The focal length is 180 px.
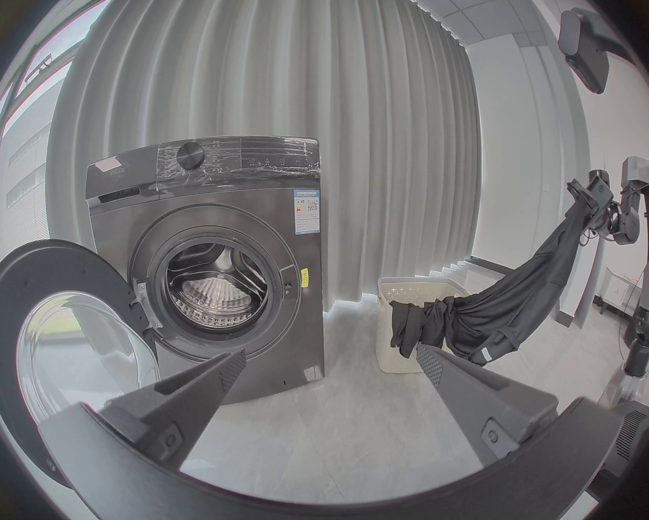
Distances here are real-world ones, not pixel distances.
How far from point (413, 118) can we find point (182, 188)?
1448mm

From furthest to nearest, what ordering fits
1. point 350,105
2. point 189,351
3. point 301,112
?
point 350,105
point 301,112
point 189,351

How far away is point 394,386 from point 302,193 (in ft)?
2.554

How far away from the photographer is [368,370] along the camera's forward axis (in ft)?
2.344

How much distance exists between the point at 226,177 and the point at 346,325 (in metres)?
0.940

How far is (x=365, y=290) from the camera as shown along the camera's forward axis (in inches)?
50.68

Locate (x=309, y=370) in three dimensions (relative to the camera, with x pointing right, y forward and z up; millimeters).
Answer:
(-56, 618, -411)

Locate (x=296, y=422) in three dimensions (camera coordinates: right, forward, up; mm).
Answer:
(-100, 498, -559)

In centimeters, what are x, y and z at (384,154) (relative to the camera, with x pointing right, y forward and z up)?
(36.3, 98.0, 63.8)

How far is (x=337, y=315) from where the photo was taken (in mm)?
1114

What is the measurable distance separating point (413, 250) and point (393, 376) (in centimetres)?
99.6

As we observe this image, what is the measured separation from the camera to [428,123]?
3.597 feet

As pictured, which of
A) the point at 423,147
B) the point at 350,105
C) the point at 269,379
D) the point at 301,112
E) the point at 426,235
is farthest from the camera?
the point at 426,235

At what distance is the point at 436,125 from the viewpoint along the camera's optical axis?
1.112 m

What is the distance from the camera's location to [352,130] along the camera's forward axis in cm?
87.3

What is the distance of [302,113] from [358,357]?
1.209m

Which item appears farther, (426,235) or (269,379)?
(426,235)

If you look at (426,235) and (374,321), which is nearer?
(374,321)

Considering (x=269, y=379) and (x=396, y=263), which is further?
(x=396, y=263)

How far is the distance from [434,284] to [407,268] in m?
0.662

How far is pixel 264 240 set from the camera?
0.430 m

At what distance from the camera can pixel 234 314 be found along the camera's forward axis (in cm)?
52.5

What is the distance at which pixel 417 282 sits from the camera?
0.786 m
